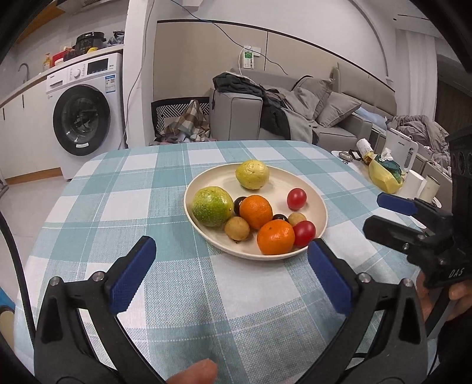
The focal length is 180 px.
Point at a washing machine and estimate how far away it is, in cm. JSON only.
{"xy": [85, 115], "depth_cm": 96.1}
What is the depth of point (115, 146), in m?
1.005
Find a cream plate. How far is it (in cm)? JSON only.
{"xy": [274, 183], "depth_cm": 31.2}
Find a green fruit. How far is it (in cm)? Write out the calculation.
Pixel: (212, 206)
Opposite edges: (195, 192), (228, 220)
Size in pixels = sqrt((228 - 195)^2 + (220 - 192)^2) = 43 px
Actual size: about 4.9 cm
Depth = focal length * actual size / size in pixels = 180 * 4.9 / 43 = 20.5 cm
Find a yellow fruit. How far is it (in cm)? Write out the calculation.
Pixel: (252, 174)
Opposite edges: (245, 161), (261, 188)
Size in pixels = sqrt((261 - 245)^2 + (188 - 161)^2) = 31 px
Actual size: about 4.8 cm
Depth = focal length * actual size / size in pixels = 180 * 4.8 / 31 = 27.9 cm
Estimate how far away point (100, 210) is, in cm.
22.5
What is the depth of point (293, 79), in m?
1.516
